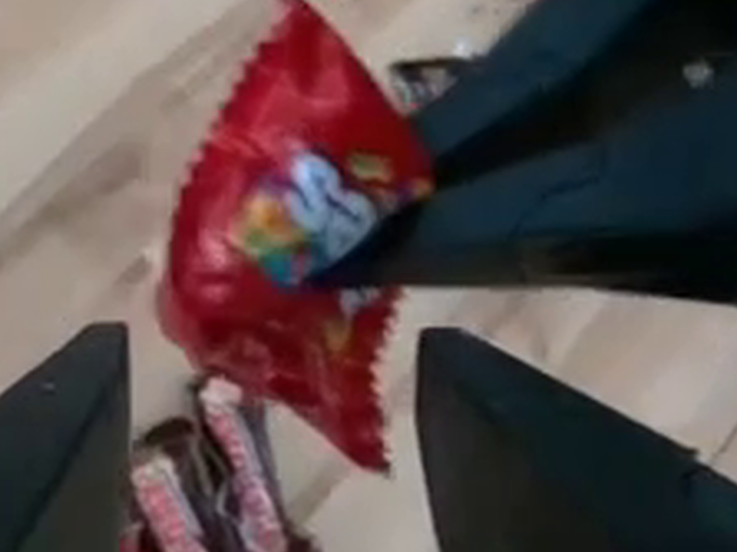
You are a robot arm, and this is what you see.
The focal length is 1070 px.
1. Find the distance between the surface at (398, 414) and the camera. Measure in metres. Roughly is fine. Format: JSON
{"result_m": 0.50}
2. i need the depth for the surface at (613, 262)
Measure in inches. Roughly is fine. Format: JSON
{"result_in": 7}
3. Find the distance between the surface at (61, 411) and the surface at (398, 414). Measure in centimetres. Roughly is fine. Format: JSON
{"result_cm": 42}
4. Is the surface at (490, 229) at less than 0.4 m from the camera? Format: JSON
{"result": true}
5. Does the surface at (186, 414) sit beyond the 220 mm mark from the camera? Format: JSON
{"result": true}
